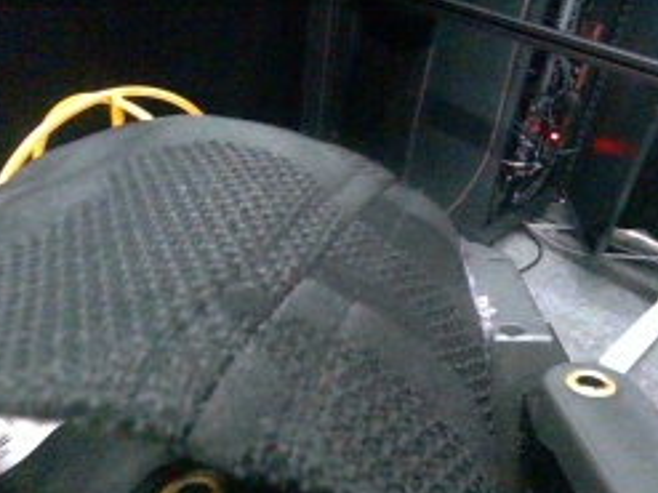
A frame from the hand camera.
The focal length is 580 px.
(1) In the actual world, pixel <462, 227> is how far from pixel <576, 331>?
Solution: ~0.45 meters
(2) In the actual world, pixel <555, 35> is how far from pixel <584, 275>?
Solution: ~1.02 meters
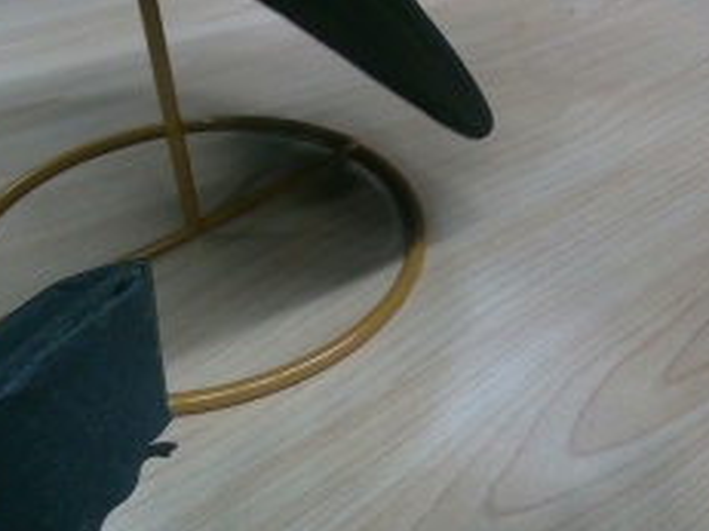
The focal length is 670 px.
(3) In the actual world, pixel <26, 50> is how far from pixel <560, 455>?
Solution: ~0.35 meters
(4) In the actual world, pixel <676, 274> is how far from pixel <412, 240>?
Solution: ~0.09 meters
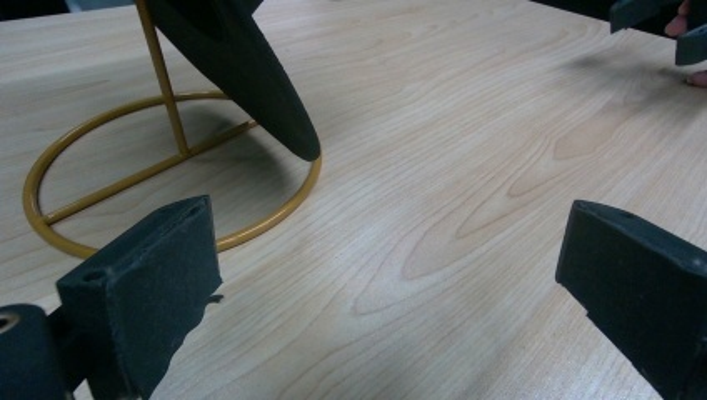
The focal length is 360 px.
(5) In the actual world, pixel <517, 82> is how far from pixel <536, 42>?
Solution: ~0.13 meters
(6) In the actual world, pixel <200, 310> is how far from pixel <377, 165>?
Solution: ~0.15 meters
